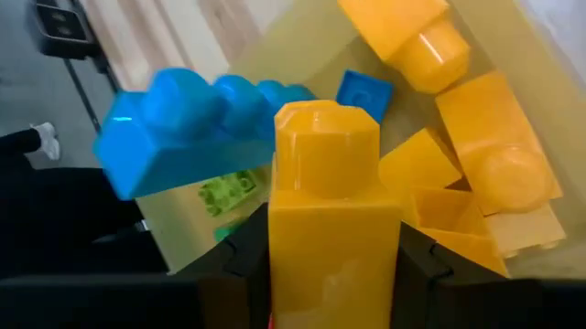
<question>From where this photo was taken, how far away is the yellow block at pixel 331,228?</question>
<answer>~0.070 metres</answer>
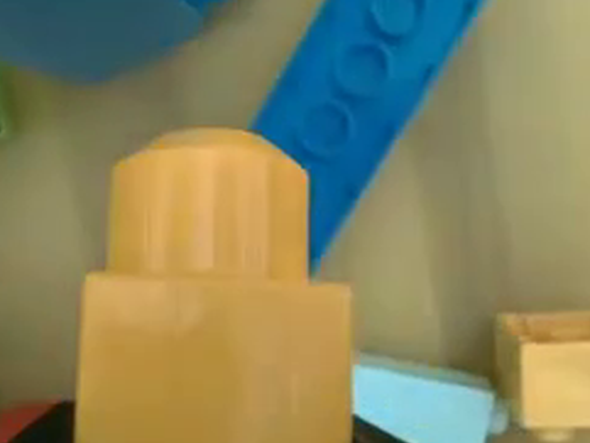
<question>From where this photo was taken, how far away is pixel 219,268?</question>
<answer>~0.094 metres</answer>
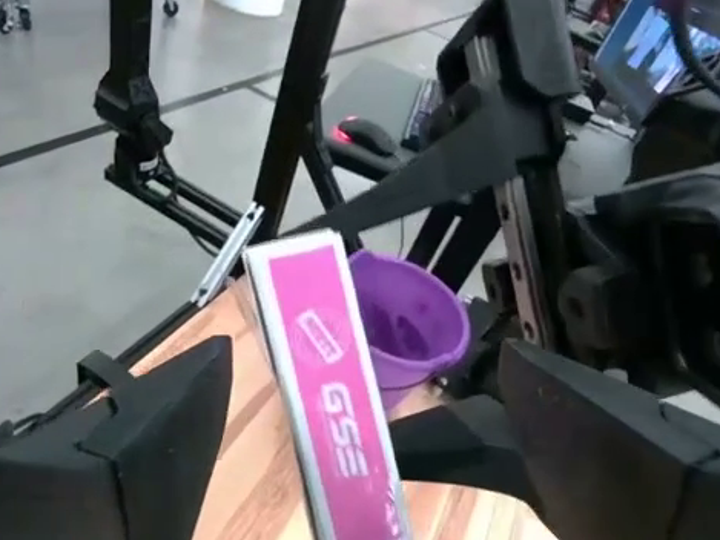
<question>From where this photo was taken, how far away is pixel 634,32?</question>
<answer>~1.094 metres</answer>
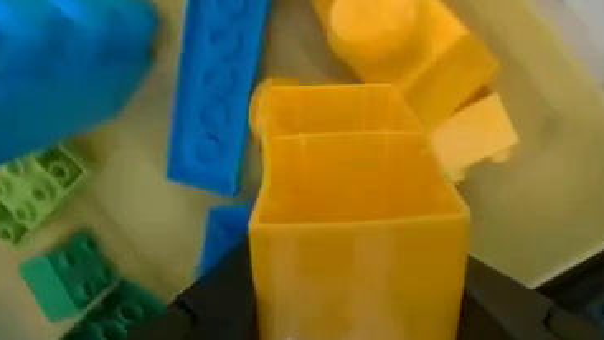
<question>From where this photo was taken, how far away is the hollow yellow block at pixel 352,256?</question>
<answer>~0.079 metres</answer>
